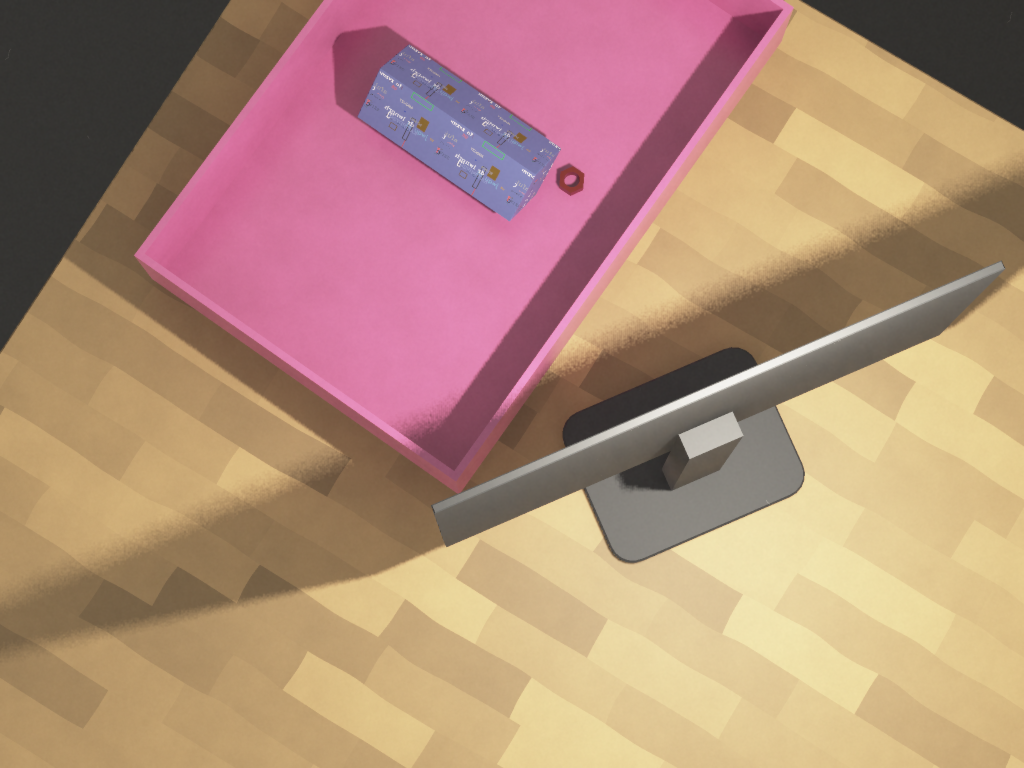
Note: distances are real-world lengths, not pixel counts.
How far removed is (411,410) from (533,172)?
11.11 inches

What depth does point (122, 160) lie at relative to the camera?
3311mm

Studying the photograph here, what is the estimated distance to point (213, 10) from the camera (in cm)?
334.4

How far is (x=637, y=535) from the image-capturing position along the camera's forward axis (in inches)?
97.76

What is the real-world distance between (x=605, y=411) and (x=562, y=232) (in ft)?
0.65

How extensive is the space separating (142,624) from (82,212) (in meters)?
0.98

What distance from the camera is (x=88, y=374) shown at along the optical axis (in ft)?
8.27

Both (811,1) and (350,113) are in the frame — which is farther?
(811,1)

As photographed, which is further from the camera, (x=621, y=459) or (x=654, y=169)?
(x=654, y=169)

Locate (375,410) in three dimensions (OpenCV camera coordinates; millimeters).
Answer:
(-144, 28, 2511)

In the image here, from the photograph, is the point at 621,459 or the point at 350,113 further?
the point at 350,113

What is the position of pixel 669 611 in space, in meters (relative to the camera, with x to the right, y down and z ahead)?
(0.164, 0.236, 2.481)

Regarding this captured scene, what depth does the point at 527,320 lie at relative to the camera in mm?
2526

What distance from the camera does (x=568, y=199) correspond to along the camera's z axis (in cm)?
254.6

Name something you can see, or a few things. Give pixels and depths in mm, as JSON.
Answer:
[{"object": "box", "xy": [458, 132], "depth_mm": 2469}]

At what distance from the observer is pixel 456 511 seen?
2077mm

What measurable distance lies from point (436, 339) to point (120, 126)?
0.97 meters

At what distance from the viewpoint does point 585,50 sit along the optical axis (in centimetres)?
257.1
